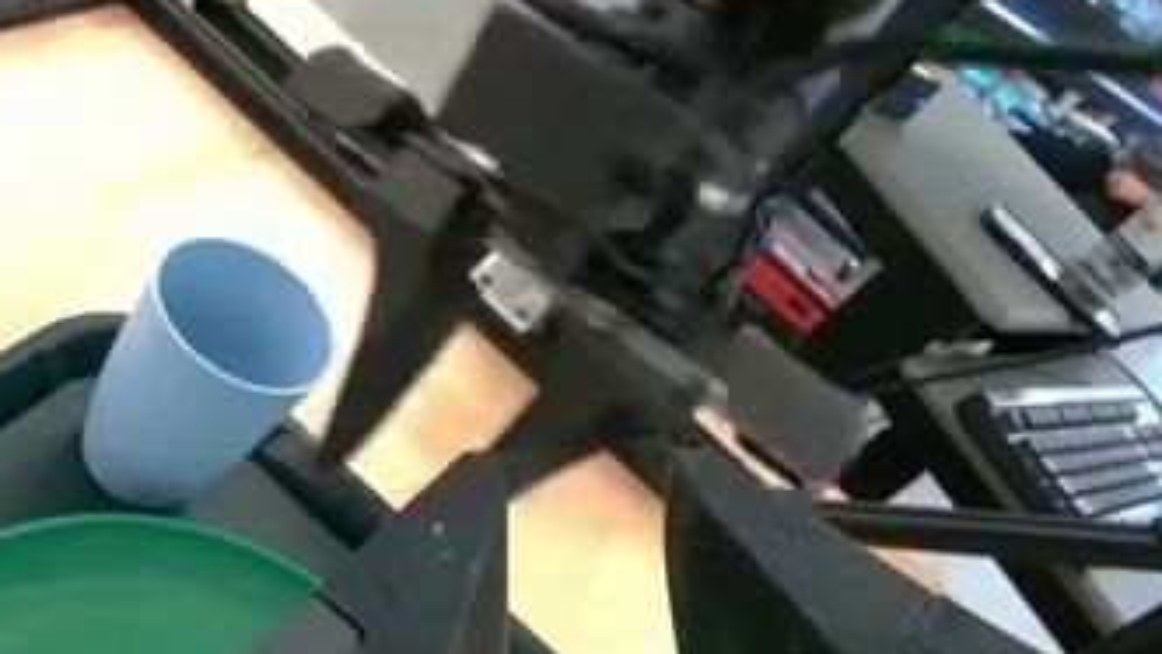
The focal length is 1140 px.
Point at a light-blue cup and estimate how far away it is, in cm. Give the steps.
Position in the image: (176, 449)
Edge pixels: (122, 329), (270, 428)
Span in pixels = sqrt((270 - 122)^2 + (428 - 329)^2) = 178 px
Real span: about 6.7 cm
Distance from the camera = focal length * real span / span in pixels = 1140 * 6.7 / 178 = 42.9 cm
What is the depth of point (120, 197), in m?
0.589
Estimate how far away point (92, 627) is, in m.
0.412
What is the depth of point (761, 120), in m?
0.288
